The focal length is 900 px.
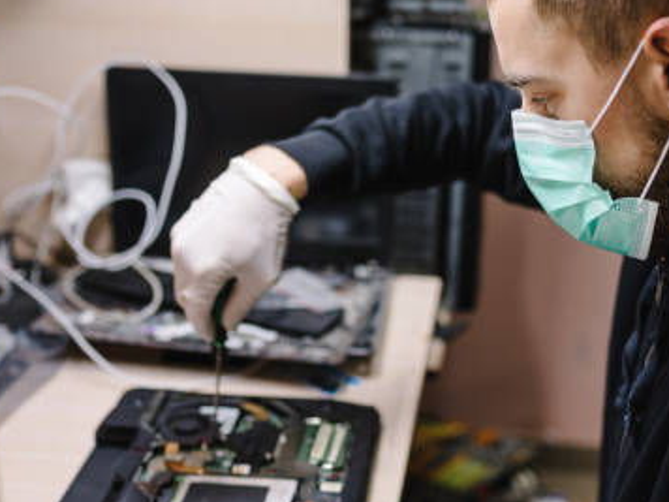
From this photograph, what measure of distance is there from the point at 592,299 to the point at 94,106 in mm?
1182

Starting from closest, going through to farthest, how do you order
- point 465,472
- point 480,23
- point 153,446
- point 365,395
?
point 153,446, point 365,395, point 480,23, point 465,472

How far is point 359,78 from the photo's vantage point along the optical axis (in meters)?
1.46

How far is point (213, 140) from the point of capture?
59.6 inches

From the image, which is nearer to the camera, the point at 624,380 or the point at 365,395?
the point at 624,380

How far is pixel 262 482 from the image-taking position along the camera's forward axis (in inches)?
40.0

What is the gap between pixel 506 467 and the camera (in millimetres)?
2066

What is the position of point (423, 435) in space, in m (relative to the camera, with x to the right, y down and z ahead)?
(0.21, 0.42, 2.06)

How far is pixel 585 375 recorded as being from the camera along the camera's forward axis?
2.22m

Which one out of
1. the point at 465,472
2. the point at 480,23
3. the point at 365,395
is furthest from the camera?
the point at 465,472

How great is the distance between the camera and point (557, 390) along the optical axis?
2257 mm

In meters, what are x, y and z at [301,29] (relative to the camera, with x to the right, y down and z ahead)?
(-0.05, -0.37, 1.54)

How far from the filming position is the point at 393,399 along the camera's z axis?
1257mm

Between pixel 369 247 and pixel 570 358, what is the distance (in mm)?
906

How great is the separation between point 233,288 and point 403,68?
619mm

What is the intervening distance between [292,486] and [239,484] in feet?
0.20

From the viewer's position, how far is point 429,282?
1.60m

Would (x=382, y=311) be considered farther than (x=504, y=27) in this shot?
Yes

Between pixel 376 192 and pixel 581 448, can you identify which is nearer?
pixel 376 192

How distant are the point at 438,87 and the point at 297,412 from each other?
517 mm

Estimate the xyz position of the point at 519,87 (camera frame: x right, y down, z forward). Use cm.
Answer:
(19, -17, 93)

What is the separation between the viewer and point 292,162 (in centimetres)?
121

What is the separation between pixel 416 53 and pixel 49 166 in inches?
27.2
